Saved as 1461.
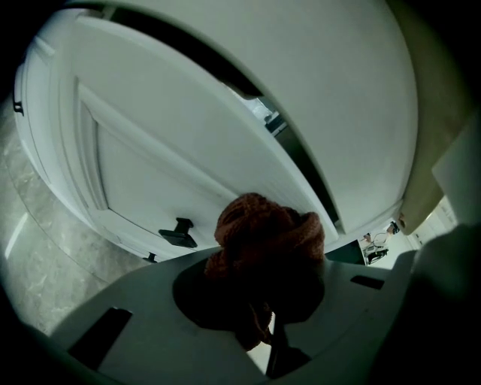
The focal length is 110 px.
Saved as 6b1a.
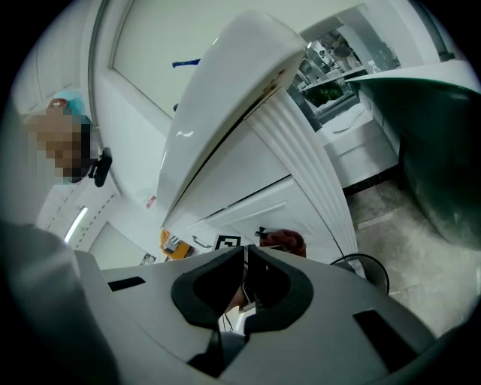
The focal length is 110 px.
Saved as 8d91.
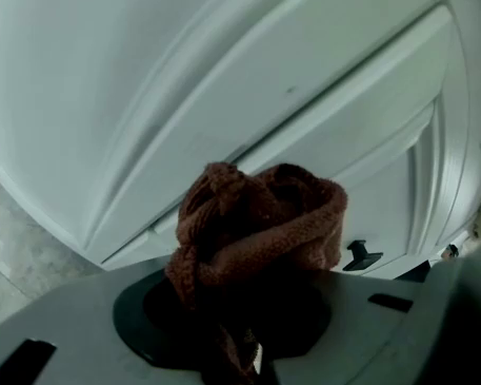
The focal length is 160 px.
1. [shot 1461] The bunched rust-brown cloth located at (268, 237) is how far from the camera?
It's 87 millimeters away.
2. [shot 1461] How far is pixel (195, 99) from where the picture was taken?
I'd estimate 30 millimeters.
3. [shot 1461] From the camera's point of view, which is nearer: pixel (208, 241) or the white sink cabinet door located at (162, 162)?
The white sink cabinet door located at (162, 162) is nearer.
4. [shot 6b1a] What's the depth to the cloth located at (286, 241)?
241 millimeters, roughly.
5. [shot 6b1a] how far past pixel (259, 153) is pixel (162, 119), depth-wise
Close to 585 millimeters.
